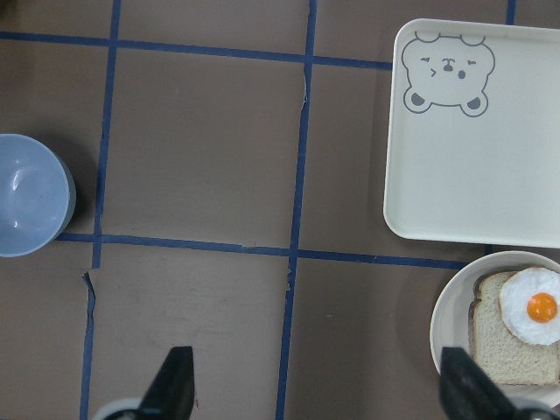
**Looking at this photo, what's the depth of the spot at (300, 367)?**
~494 mm

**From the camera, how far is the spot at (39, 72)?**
~489 mm

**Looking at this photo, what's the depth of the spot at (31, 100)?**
~489 mm

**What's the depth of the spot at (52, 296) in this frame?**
~489 mm

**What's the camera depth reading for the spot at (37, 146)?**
~451 mm

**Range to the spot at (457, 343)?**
~496 mm

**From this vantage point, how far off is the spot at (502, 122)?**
~497 mm

